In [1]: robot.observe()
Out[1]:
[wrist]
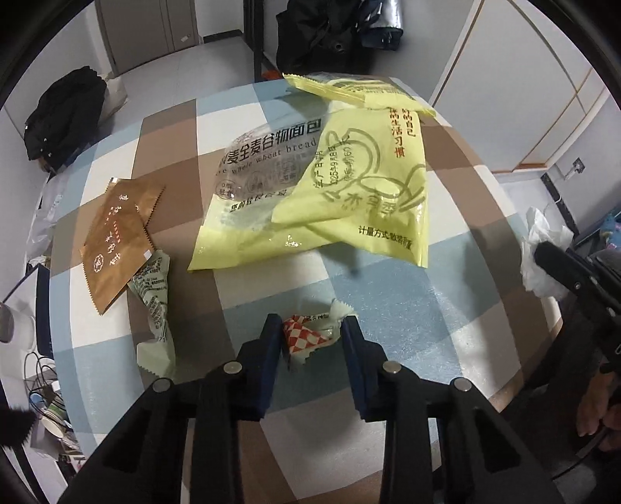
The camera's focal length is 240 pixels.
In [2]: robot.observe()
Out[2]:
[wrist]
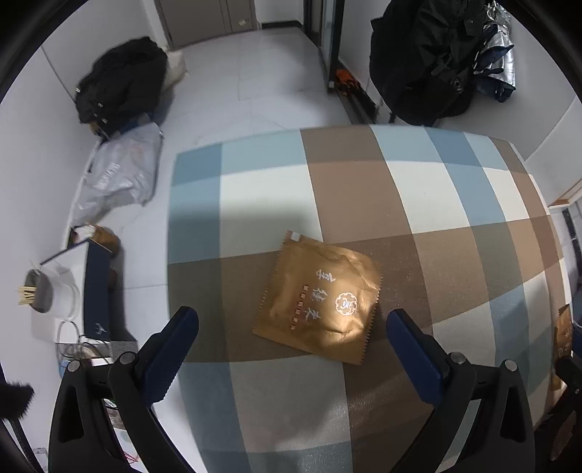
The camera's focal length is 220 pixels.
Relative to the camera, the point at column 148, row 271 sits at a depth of 58.0 cm.
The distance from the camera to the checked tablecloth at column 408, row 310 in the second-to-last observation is 13.8 cm.
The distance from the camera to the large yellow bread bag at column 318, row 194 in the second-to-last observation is 10.5 cm.
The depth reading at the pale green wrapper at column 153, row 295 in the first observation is 10.8 cm.
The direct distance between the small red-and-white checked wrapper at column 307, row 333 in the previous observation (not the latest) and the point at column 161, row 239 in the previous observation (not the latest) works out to 11.3 cm.
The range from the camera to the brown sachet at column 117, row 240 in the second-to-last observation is 12.1 cm.
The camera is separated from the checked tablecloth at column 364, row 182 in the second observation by 15.2 cm.
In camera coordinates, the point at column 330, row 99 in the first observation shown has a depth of 15.5 cm.
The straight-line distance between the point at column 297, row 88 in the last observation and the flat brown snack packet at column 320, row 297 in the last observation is 107.1 cm.
